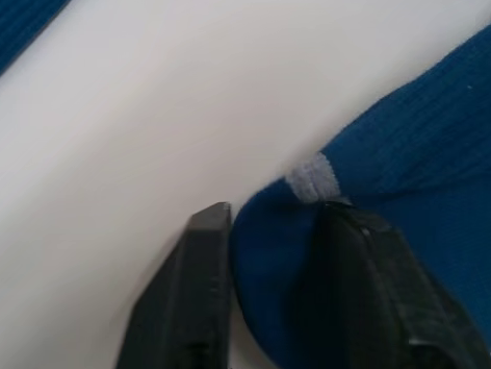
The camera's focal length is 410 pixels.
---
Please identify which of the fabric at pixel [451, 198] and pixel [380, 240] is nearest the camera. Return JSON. {"answer": "pixel [380, 240]"}
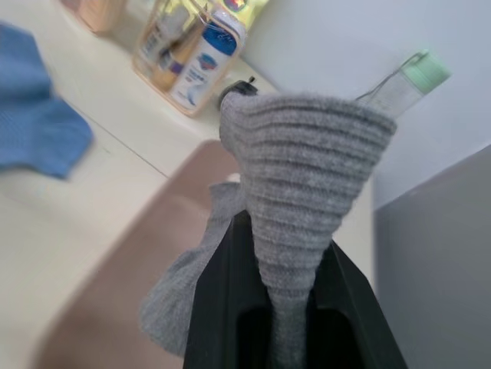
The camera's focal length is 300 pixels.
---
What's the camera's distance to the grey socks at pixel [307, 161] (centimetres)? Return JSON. {"answer_cm": 6}
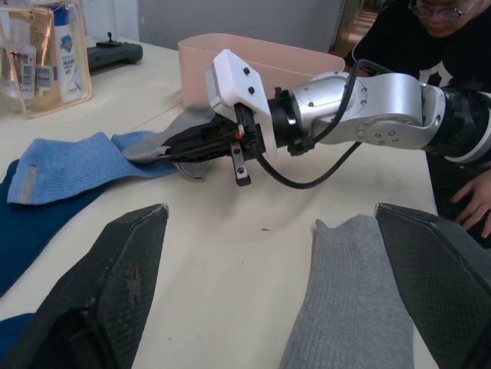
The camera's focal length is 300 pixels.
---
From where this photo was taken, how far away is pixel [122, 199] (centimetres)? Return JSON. {"answer_cm": 29}
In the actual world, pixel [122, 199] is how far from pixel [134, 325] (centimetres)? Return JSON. {"answer_cm": 23}
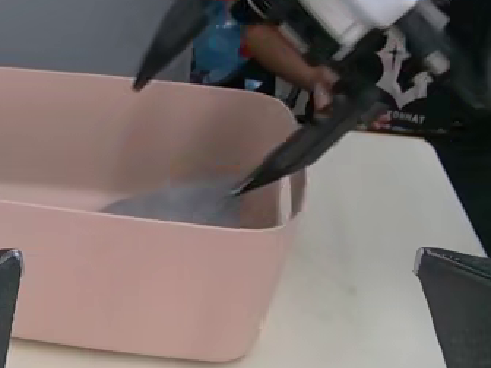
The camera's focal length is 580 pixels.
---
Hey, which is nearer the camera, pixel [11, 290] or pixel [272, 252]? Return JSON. {"answer": "pixel [11, 290]"}
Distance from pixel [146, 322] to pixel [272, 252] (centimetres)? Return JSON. {"answer_cm": 7}
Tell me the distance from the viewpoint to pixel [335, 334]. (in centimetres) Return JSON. {"answer_cm": 33}
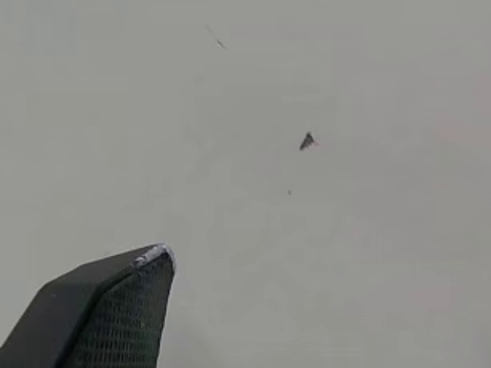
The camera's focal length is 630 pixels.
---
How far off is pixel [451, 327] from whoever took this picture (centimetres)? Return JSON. {"answer_cm": 14}
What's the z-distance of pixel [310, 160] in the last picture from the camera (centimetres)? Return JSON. {"answer_cm": 17}
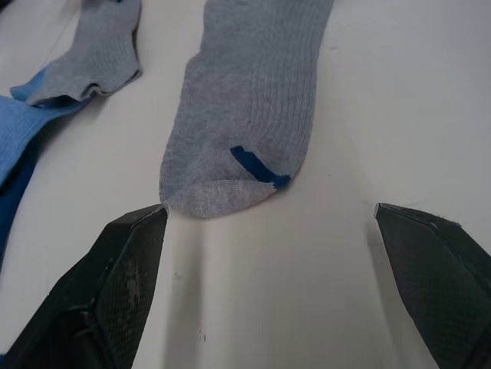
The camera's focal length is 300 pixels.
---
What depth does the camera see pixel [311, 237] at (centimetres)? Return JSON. {"answer_cm": 12}
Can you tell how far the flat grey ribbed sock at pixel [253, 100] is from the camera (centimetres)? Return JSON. {"answer_cm": 16}
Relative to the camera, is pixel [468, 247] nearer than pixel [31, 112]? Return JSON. {"answer": true}
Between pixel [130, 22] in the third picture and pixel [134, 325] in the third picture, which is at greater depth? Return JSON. {"answer": "pixel [130, 22] in the third picture"}
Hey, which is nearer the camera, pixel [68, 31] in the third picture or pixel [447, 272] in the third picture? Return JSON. {"answer": "pixel [447, 272] in the third picture"}
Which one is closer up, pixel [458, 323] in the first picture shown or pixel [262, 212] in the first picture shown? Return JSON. {"answer": "pixel [458, 323] in the first picture shown"}
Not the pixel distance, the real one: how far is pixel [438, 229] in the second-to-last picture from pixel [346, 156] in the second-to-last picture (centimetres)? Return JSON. {"answer_cm": 3}
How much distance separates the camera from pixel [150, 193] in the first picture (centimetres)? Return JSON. {"answer_cm": 10}
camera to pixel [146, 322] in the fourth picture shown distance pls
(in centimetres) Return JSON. {"answer_cm": 27}
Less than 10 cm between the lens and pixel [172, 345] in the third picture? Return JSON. {"answer": false}
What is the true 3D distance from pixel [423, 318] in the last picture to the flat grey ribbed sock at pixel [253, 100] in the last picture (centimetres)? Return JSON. {"answer_cm": 12}
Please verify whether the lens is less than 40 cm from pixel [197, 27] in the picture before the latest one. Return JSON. {"answer": true}
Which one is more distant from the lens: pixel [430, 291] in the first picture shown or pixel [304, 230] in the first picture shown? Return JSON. {"answer": "pixel [304, 230] in the first picture shown"}
